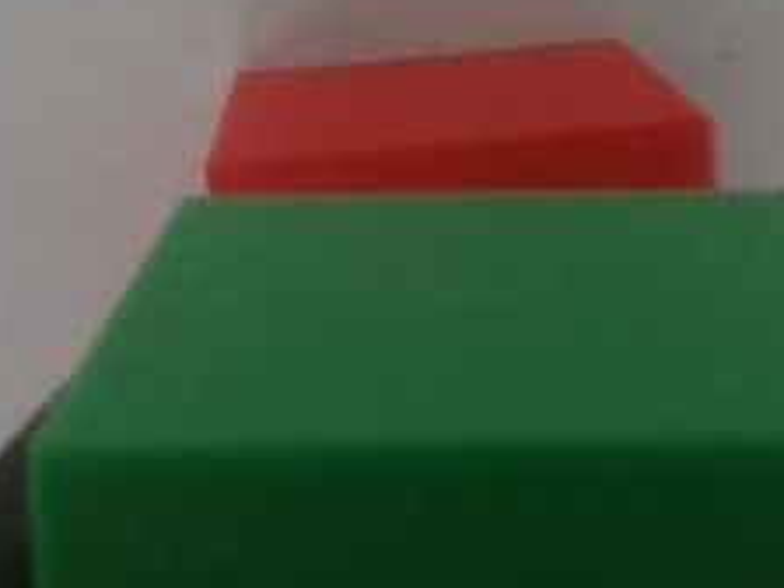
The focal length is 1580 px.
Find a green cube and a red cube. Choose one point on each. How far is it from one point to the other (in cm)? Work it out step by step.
Green cube: at (516, 449), depth: about 8.8 cm
Red cube: at (456, 117), depth: about 16.6 cm
Gap across the image: about 1.8 cm
Depth gap = 16.6 - 8.8 = 7.8 cm
Straight-line distance = sqrt(gap across the image^2 + depth gap^2) = sqrt(1.8^2 + 7.8^2) = 8.0 cm
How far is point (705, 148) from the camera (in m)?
0.17
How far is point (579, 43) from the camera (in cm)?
19.6
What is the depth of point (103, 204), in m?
0.20
